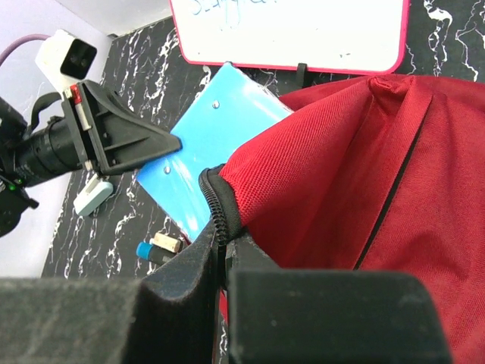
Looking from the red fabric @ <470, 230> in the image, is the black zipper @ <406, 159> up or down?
Up.
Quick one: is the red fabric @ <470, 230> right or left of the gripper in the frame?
Right.
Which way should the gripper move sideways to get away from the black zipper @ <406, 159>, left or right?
Left.
